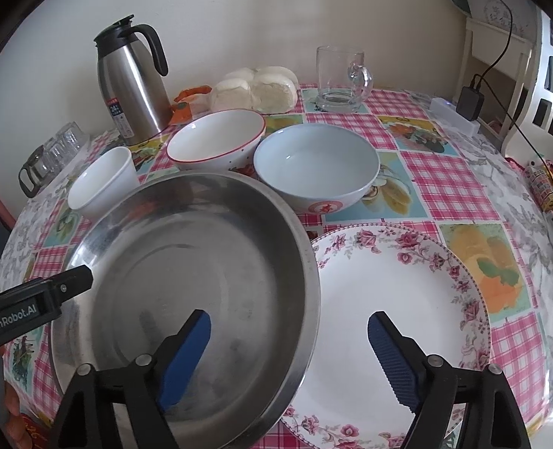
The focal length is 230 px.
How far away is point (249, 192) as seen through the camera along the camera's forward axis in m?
0.17

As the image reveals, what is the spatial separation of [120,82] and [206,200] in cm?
35.7

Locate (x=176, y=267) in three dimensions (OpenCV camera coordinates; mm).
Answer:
(-82, 34, 175)

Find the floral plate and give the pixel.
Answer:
(393, 311)

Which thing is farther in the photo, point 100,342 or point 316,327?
point 100,342

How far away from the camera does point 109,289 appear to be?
0.17 meters

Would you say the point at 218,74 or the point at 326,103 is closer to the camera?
the point at 326,103

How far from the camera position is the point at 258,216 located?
0.17m

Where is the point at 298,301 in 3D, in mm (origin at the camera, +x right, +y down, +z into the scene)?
(12, 42, 121)

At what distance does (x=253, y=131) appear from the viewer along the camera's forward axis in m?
0.25

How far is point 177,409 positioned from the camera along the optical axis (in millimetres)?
105

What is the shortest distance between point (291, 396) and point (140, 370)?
66 mm

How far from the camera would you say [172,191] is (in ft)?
0.66

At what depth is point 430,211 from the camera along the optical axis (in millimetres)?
216

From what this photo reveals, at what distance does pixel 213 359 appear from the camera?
127 mm

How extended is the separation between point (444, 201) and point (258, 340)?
252 millimetres

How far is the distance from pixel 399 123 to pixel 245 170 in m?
0.29

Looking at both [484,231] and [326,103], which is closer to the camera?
[484,231]
